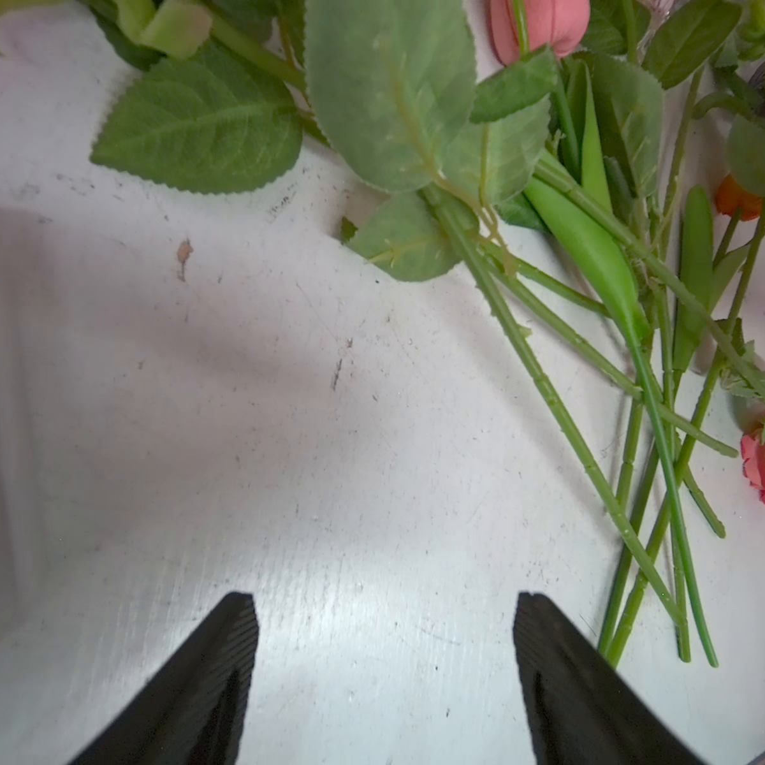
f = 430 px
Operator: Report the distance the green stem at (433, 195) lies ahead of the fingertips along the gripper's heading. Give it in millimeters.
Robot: 72 millimeters.
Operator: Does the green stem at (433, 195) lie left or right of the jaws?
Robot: Right.
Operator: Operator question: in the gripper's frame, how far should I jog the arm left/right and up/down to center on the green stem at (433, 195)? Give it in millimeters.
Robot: Right by 15 millimeters, up by 76 millimeters.
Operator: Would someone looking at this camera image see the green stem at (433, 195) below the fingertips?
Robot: No.
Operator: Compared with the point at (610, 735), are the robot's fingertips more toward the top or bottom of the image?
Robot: Top.
